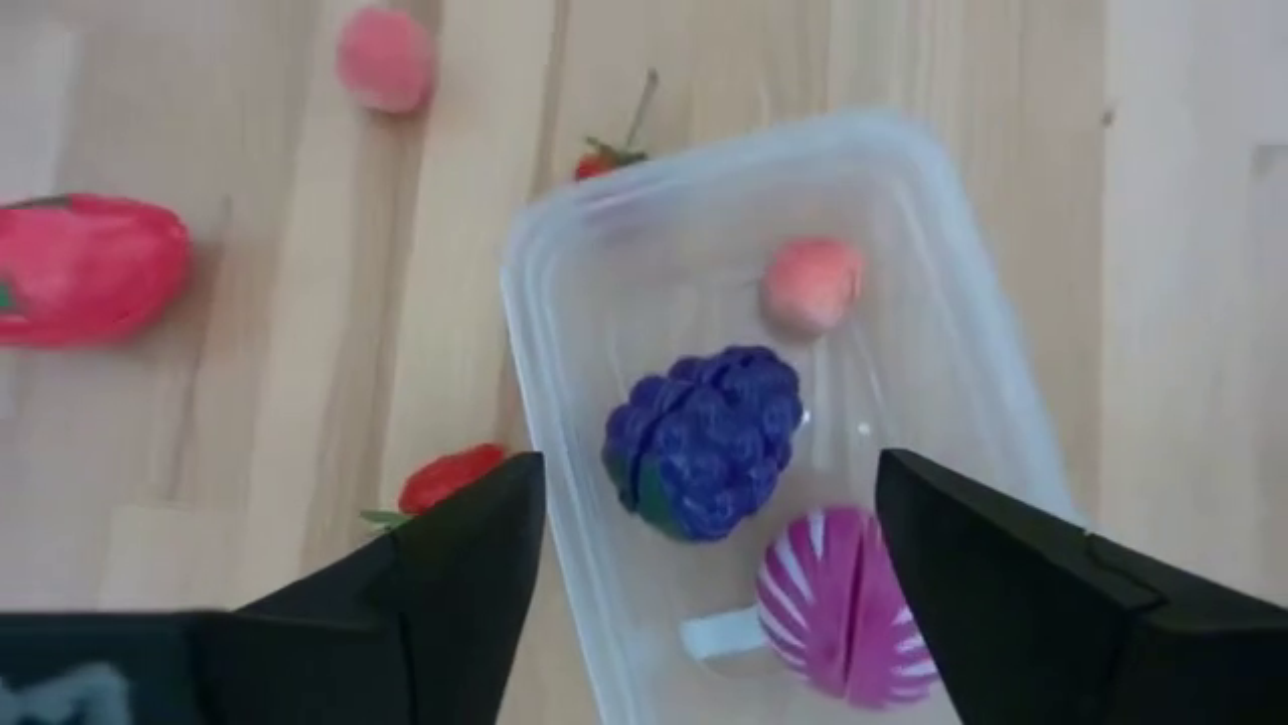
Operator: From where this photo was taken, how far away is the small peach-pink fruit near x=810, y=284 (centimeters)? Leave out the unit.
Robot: 19.0
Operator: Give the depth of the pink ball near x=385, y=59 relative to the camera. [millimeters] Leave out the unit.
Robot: 214
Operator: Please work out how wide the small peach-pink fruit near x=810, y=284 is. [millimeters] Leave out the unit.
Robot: 29
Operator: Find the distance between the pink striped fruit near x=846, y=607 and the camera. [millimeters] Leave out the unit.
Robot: 165
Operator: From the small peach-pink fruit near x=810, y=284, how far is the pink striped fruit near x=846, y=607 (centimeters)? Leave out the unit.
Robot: 8.9
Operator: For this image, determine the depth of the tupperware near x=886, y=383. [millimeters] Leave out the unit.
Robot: 212
